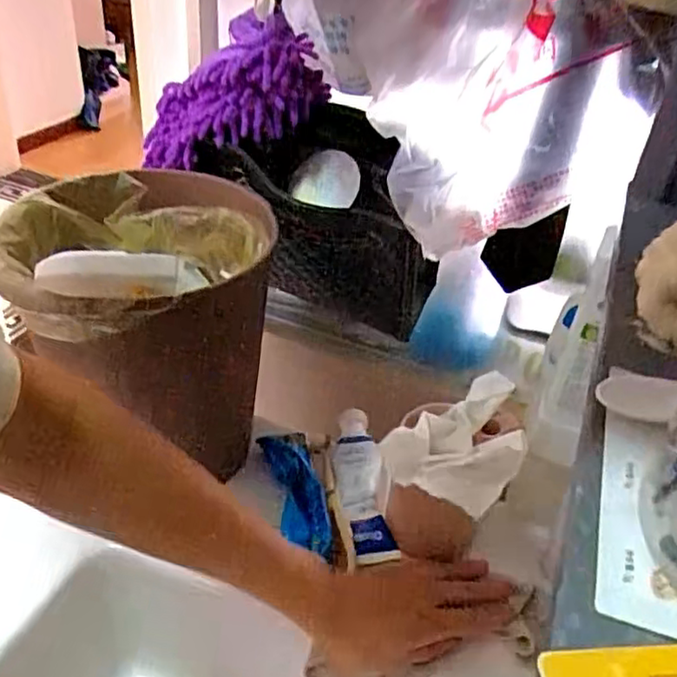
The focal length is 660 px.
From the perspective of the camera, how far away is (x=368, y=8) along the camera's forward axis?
0.462 meters

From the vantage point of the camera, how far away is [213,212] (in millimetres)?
526

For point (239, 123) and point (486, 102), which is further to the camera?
point (239, 123)

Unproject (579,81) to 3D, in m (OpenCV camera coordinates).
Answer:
(0.163, -0.174, 0.446)

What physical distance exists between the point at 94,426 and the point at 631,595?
0.280 m

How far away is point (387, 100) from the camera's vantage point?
51.0 cm

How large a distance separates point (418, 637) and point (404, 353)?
0.382 meters

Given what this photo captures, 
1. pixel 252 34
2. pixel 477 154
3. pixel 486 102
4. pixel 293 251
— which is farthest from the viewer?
pixel 293 251

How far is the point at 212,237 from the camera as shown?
52.8cm

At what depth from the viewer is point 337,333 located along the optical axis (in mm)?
807

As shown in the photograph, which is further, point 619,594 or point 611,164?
point 611,164

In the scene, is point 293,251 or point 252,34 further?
point 293,251

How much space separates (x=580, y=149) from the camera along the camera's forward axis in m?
0.584

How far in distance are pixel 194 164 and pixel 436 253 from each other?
249mm

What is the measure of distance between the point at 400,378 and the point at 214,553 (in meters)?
0.450

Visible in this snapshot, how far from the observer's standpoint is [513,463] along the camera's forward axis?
486mm

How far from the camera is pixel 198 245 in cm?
53.9

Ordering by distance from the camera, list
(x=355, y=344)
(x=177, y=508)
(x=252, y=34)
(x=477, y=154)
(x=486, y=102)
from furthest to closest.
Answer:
(x=355, y=344)
(x=252, y=34)
(x=477, y=154)
(x=486, y=102)
(x=177, y=508)

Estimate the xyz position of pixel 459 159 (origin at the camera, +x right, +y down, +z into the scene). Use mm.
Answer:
(95, -140, 515)

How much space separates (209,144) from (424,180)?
22.7 cm

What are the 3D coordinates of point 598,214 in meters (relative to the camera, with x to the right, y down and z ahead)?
(0.259, -0.123, 0.656)

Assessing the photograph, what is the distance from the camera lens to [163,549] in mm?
396

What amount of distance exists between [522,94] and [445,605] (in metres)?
0.369
